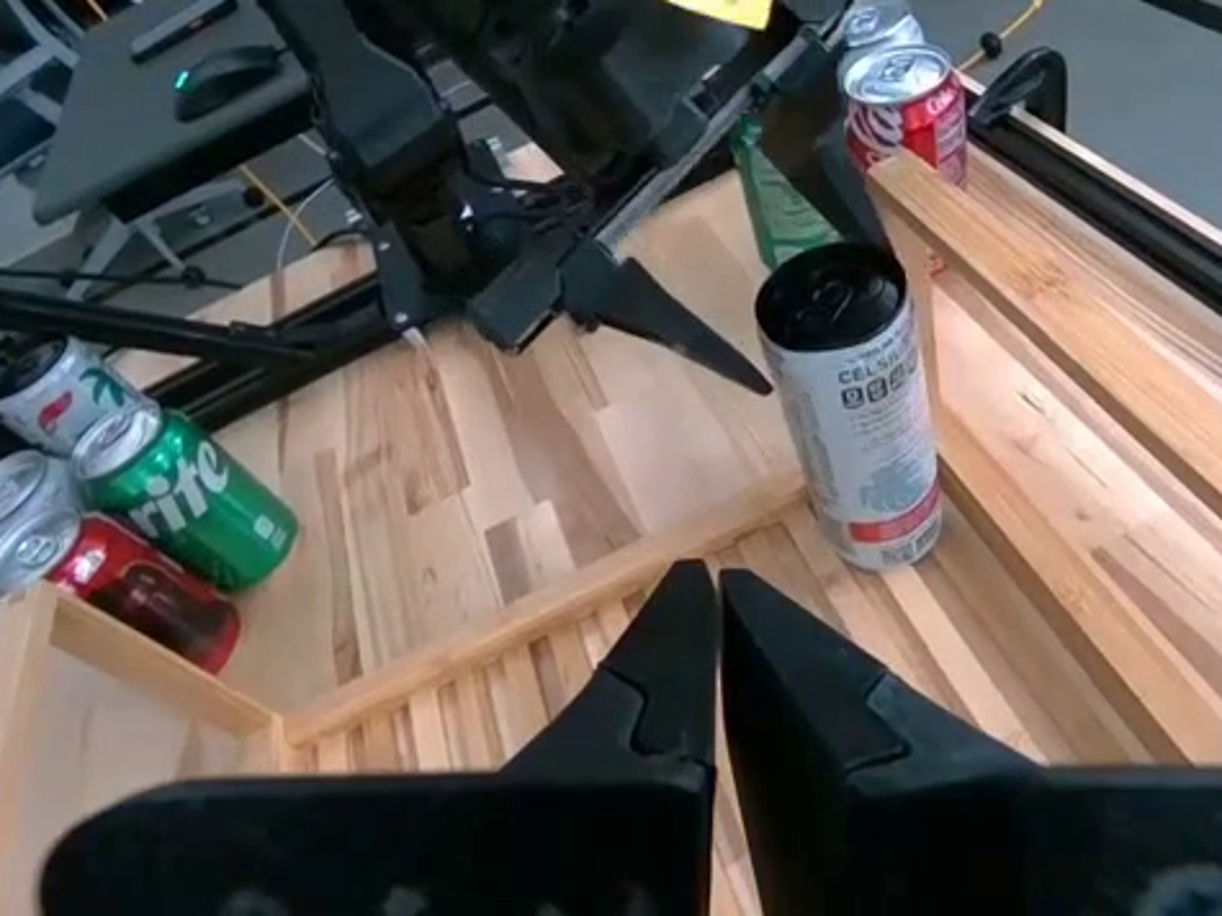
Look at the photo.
**If a robot mixed up left and right and fetched what it thought was the left one of the slim can seen at (x=52, y=389) and the red can seen at (x=904, y=91) in this image, which would it bring, the slim can seen at (x=52, y=389) or the red can seen at (x=904, y=91)?**
the red can

**Suppose a camera move to centre the green can seen at (x=155, y=469) is too large. Which side of centre will the green can seen at (x=155, y=469) end up on, right or left?**
right

**If the camera swivels sideways, in which direction, left or right, does the green can seen at (x=155, y=469) get centred before it is lost?**
left

**Pushing it away from the image centre, which direction does the slim can seen at (x=52, y=389) go: left or right?**
left

**Which side of centre would the red can seen at (x=904, y=91) appear on in a copy of this photo wrongly mirrored left-to-right twice, right or left?**
right

